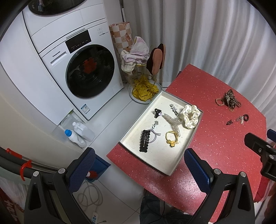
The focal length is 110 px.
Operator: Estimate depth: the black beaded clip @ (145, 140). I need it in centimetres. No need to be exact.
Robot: I'd estimate 37 centimetres.
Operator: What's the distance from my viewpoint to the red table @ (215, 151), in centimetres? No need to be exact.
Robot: It's 33 centimetres away.
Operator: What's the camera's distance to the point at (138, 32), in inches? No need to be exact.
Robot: It's about 35 inches away.
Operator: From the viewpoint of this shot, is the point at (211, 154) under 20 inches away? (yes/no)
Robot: Yes
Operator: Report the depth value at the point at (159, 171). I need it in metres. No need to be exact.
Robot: Approximately 0.33 metres.
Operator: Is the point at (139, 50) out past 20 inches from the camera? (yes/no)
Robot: Yes
